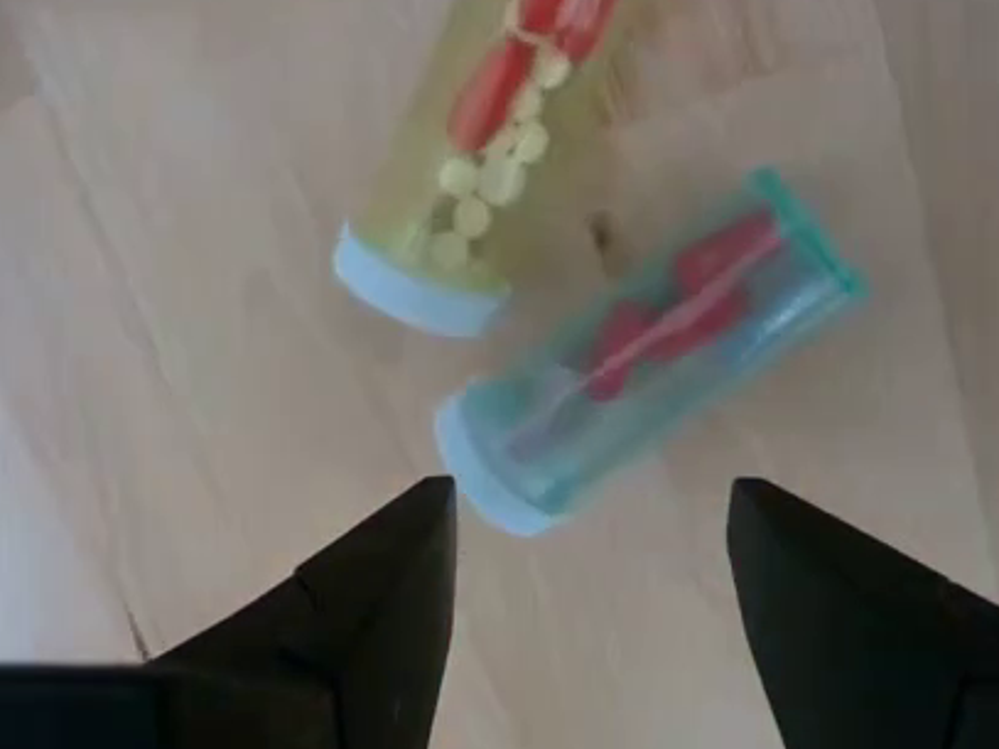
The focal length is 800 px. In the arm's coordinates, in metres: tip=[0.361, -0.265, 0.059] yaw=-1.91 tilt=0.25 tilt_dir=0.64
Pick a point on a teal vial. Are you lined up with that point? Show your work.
Teal vial: pixel (654, 354)
Where the gripper would land: (608, 447)
Offset right in the image ≈ 0.008 m
Offset up in the image ≈ 0.017 m
Image right, in the arm's axes = (cos(yaw), sin(yaw)) = (cos(-1.91), sin(-1.91)) = (-0.333, -0.943)
Image up, in the arm's axes = (-sin(yaw), cos(yaw)) = (0.943, -0.333)
Move = offset right × image right + offset up × image up = 0.008 × (-0.333, -0.943) + 0.017 × (0.943, -0.333) = (0.013, -0.013) m
Target = tip + move = (0.361, -0.265) + (0.013, -0.013) = (0.374, -0.278) m
Distance to move = √(0.013² + (-0.013)²) = 0.018 m
Lined up (within 0.02 m)? 0.018 < 0.02, so yes
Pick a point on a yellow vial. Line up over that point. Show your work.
Yellow vial: pixel (504, 126)
Where the gripper would land: (608, 447)
Offset right in the image ≈ -0.017 m
Offset up in the image ≈ 0.054 m
Image right, in the arm's axes = (cos(yaw), sin(yaw)) = (cos(-1.91), sin(-1.91)) = (-0.333, -0.943)
Image up, in the arm's axes = (-sin(yaw), cos(yaw)) = (0.943, -0.333)
Move = offset right × image right + offset up × image up = -0.017 × (-0.333, -0.943) + 0.054 × (0.943, -0.333) = (0.057, -0.002) m
Target = tip + move = (0.361, -0.265) + (0.057, -0.002) = (0.418, -0.267) m
Distance to move = √(0.057² + (-0.002)²) = 0.057 m
Lined up to begin with (within 0.02 m)? 0.057 ≥ 0.02, so no
